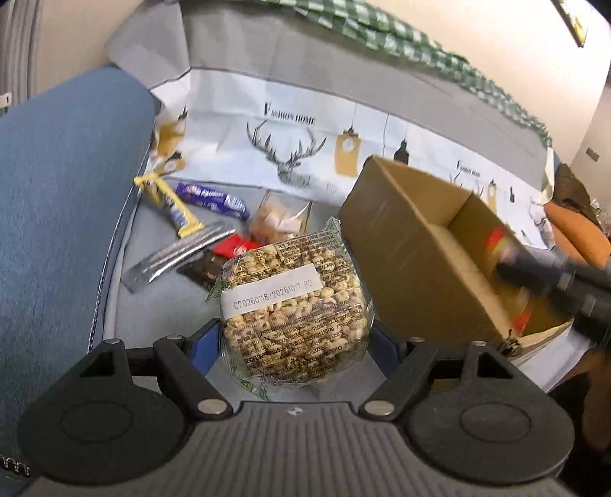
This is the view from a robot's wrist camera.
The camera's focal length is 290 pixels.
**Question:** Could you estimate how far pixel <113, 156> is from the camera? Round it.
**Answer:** 9 inches.

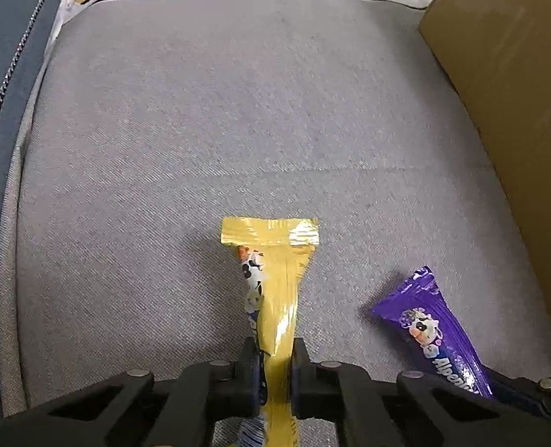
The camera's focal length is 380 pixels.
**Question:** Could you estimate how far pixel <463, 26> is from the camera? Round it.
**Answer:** 10 inches.

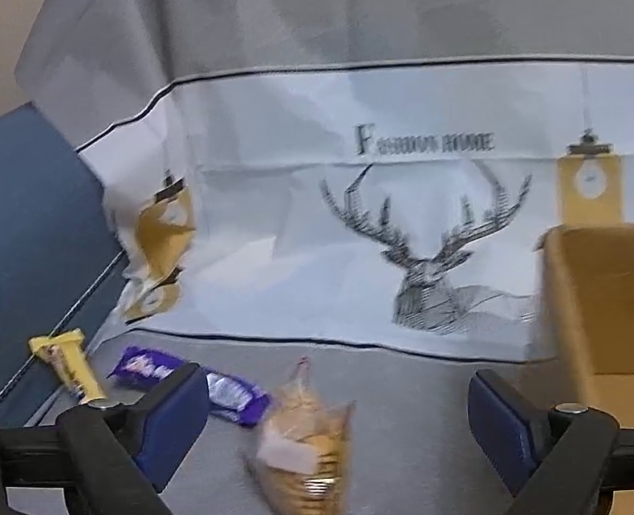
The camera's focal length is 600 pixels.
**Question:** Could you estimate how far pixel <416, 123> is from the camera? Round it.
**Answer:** 21 inches.

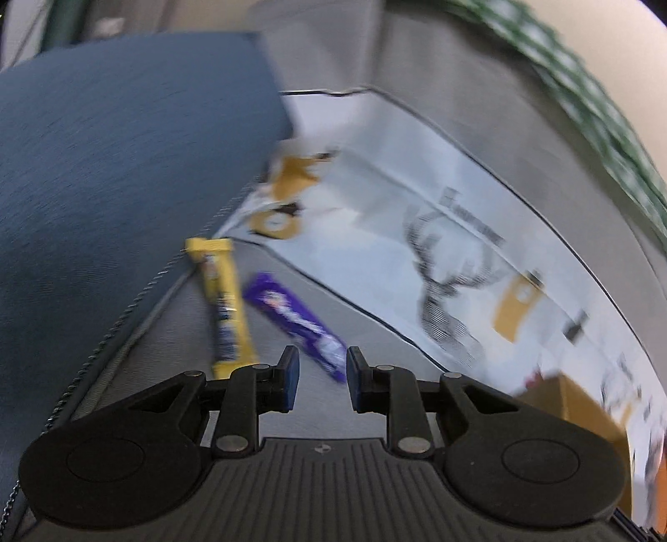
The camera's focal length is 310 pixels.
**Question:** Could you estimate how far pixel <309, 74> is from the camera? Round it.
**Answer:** 11 inches.

